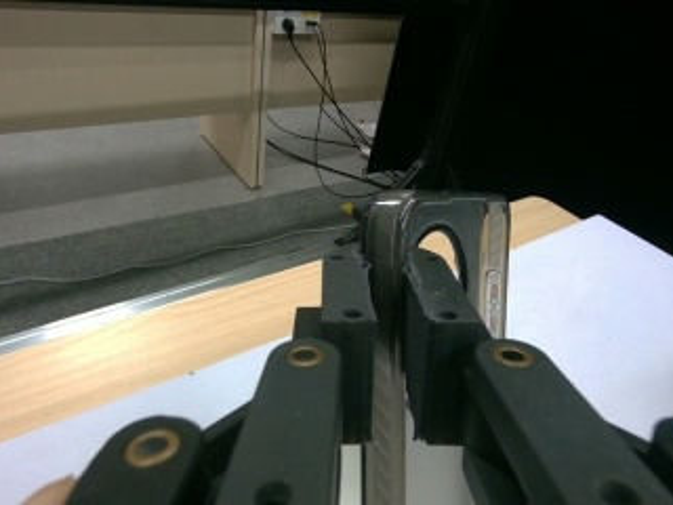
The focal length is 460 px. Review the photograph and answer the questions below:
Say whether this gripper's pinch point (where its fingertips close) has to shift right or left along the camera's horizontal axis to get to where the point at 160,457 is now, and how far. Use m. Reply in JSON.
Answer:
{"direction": "left", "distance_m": 0.032}

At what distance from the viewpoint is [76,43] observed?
1235 mm

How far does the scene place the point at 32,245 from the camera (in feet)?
4.609

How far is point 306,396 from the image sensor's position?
62 mm

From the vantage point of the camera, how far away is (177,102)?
4.854 feet

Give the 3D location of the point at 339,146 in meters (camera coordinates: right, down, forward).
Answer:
(0.017, -0.519, 2.230)

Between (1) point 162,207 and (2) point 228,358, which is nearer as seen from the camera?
(2) point 228,358

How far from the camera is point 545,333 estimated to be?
1.461 ft

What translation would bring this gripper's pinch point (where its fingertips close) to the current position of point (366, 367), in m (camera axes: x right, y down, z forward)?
(-0.006, 0.013, -0.033)

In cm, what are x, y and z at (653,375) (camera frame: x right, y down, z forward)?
(29.7, 11.5, 42.0)

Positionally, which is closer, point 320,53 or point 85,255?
point 85,255

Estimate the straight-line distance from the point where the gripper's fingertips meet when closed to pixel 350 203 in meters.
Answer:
1.732

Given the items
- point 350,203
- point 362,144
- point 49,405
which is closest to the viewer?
point 49,405

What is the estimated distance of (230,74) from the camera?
1.512 meters

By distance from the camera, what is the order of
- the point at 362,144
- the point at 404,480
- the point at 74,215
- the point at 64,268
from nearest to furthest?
the point at 404,480 < the point at 64,268 < the point at 74,215 < the point at 362,144

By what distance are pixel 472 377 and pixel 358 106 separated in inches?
80.26

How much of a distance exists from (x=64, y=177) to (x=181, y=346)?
1.632m

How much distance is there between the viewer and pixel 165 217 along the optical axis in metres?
1.603

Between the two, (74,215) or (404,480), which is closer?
(404,480)

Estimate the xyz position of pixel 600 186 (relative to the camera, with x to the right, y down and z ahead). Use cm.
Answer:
(68.0, -17.1, 115.8)

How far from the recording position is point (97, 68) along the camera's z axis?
51.09 inches

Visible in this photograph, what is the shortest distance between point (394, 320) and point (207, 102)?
1583 mm

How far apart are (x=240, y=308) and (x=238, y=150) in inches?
58.53

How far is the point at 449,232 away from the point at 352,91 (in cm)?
176.5

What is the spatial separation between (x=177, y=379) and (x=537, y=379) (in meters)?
0.326

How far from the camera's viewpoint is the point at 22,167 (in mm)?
1726

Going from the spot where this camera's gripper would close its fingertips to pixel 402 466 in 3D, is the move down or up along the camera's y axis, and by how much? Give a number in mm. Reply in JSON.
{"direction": "down", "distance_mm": 41}
